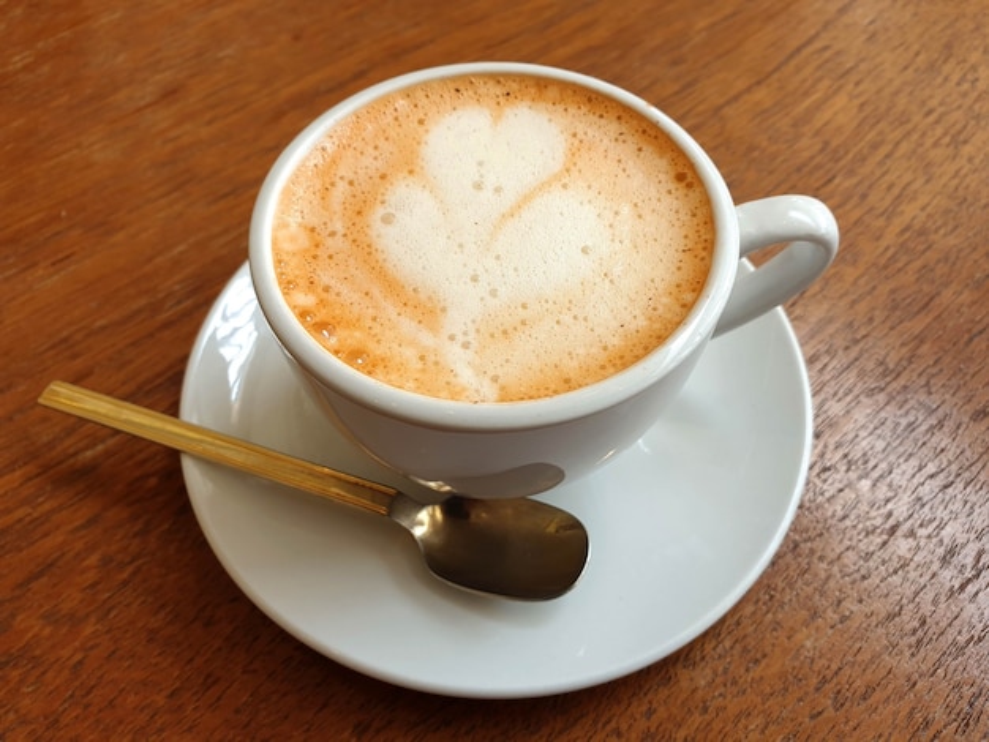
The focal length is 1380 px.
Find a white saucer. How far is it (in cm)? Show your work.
Pixel: (627, 513)
Opposite edges: (201, 523), (789, 523)
Span in pixels = 789 - 201 = 588 px
Real span ≈ 13.4 cm
Depth = focal length * real span / span in pixels = 1380 * 13.4 / 588 = 31.4 cm
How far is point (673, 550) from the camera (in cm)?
31.6
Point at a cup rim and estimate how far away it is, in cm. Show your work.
Pixel: (523, 408)
Opposite edges: (253, 284), (732, 275)
Span in pixels = sqrt((732 - 253)^2 + (284 - 275)^2) = 479 px
Real span ≈ 9.8 cm
Depth = focal length * real span / span in pixels = 1380 * 9.8 / 479 = 28.2 cm
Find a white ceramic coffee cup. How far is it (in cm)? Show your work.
Pixel: (572, 414)
Opposite edges: (316, 390), (833, 253)
Span in pixels = sqrt((833 - 316)^2 + (390 - 253)^2) = 535 px
Real span ≈ 11.2 cm
Depth = focal length * real span / span in pixels = 1380 * 11.2 / 535 = 28.9 cm
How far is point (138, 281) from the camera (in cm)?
37.4
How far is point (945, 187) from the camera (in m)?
0.397
